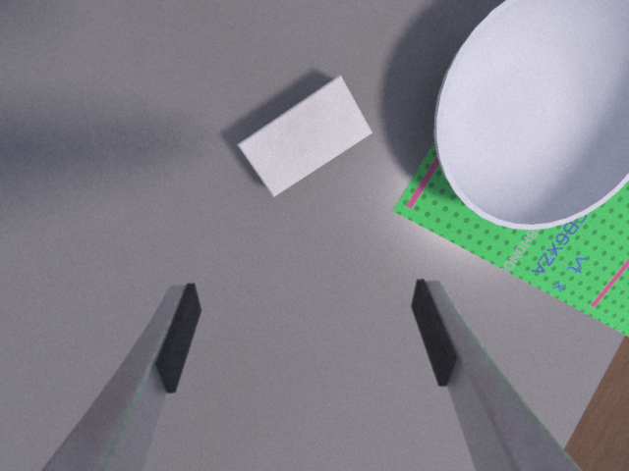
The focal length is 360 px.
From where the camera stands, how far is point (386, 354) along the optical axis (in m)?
0.267

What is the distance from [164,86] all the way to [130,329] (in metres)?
0.160

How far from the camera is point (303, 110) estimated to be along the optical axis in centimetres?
18.9

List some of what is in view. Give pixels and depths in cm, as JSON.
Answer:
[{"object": "block", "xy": [306, 136], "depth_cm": 19.3}, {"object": "bowl", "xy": [538, 112], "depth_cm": 21.6}]

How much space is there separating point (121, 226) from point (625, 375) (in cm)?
161.0

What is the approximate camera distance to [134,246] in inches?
8.96

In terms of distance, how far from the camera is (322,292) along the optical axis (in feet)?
0.812

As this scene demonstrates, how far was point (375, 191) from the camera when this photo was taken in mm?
228

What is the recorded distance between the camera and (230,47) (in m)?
0.197

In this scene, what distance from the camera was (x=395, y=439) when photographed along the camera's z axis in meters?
0.293

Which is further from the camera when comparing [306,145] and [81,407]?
[81,407]

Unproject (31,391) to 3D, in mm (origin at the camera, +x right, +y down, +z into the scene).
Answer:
(-201, 111, 255)

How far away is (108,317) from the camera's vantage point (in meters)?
0.241

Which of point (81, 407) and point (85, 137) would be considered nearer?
point (85, 137)

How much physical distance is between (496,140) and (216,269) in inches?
7.67

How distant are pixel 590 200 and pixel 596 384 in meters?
0.181

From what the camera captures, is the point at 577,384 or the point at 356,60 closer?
the point at 356,60

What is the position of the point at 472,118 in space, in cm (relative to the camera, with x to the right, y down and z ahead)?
(9.4, -7.0, 21.4)
